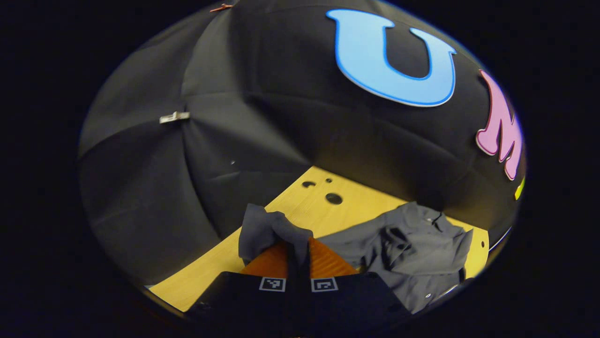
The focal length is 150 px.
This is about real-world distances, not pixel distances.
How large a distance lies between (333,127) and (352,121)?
6.4 cm

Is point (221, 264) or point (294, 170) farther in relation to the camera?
point (294, 170)

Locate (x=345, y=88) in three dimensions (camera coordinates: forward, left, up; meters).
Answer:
(0.301, -0.112, 0.234)

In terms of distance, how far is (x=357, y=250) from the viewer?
0.28m

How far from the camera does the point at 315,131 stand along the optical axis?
45.4 cm

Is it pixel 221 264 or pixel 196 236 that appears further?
pixel 196 236

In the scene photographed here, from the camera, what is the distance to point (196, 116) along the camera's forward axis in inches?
15.26

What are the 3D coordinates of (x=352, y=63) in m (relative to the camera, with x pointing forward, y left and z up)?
(0.240, -0.121, 0.285)

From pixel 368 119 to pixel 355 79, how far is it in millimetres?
122

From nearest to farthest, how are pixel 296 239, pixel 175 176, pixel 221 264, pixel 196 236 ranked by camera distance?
pixel 296 239
pixel 221 264
pixel 175 176
pixel 196 236

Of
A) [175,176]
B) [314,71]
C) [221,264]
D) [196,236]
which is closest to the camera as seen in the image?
[221,264]

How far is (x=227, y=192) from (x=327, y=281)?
587mm

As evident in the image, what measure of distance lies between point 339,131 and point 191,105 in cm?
49.9

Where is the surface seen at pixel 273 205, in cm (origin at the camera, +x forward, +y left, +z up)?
(41.8, 7.8, -10.8)

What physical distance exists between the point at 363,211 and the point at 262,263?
403 mm

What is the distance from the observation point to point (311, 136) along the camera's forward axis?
479 millimetres

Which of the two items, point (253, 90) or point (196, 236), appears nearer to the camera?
point (253, 90)

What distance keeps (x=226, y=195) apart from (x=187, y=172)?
0.647 feet

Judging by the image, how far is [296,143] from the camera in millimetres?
533

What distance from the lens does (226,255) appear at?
257 mm

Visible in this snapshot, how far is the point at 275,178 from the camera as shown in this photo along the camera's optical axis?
61.6 centimetres

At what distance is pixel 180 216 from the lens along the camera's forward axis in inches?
17.11

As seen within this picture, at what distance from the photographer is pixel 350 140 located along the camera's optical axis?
0.41 meters
